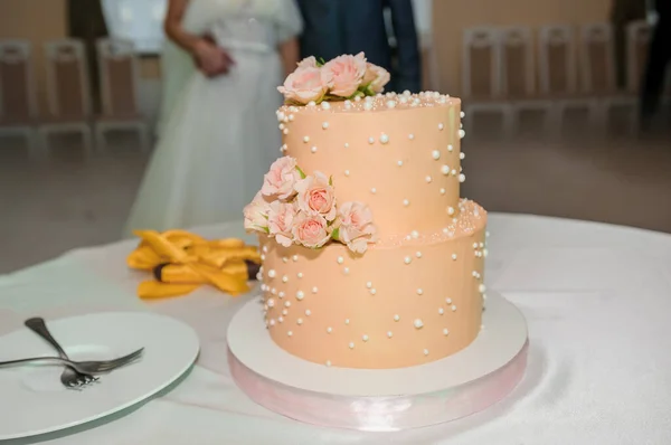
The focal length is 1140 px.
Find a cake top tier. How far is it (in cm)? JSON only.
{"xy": [374, 104], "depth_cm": 106.7}
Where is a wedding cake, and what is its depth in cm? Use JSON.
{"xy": [368, 224], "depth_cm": 100.7}
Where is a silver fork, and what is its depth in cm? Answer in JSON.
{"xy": [68, 371], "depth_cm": 105.6}
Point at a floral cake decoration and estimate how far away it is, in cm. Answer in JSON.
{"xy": [306, 210], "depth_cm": 100.3}
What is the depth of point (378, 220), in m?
1.038
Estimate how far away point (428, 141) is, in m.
1.037
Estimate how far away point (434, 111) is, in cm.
103.4
